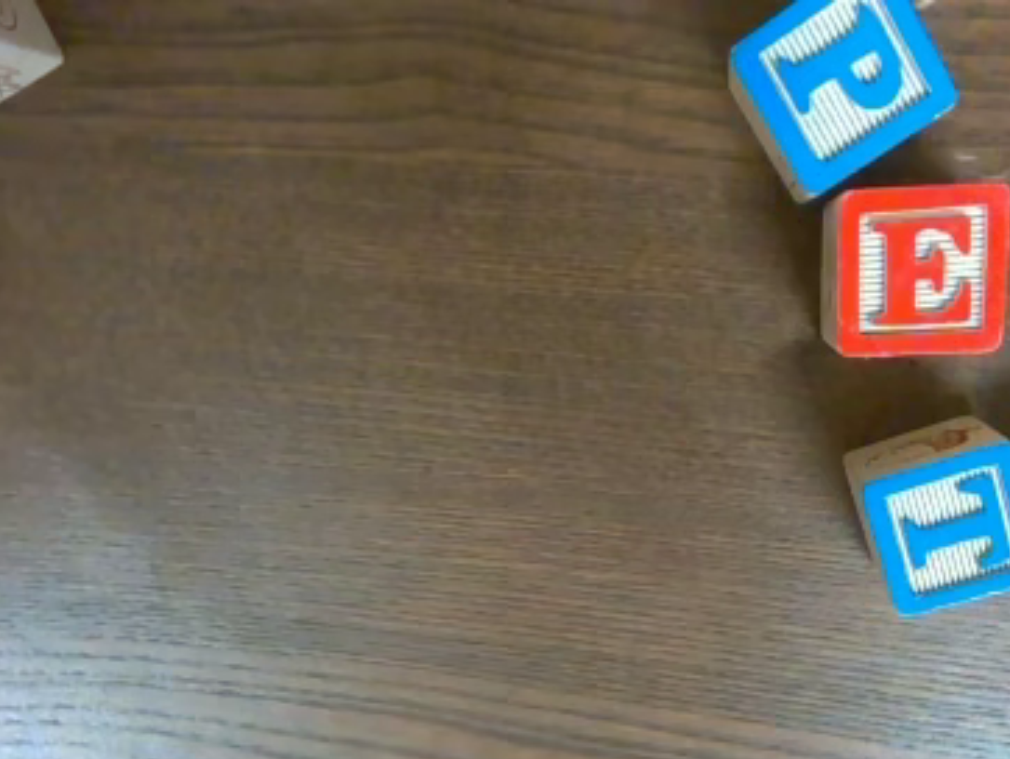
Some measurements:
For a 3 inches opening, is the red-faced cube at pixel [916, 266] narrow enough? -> yes
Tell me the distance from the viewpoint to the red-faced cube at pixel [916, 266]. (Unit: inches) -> 6.5 inches
